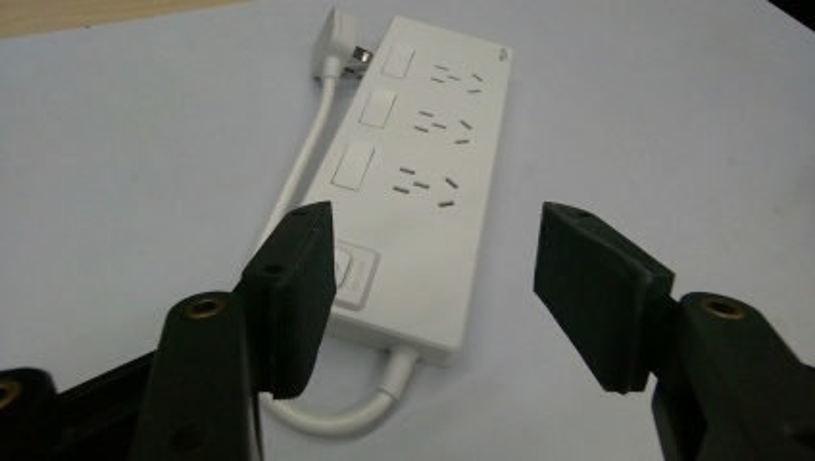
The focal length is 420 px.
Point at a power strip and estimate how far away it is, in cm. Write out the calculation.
Position in the image: (402, 177)
Endpoints: (317, 173), (485, 203)
Apparent size = sqrt((485 - 317)^2 + (203 - 173)^2) = 171 px
True size ≈ 8.5 cm
Distance = focal length * true size / apparent size = 420 * 8.5 / 171 = 20.9 cm
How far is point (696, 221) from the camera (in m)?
0.255
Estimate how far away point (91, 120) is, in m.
0.233
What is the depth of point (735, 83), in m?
0.340
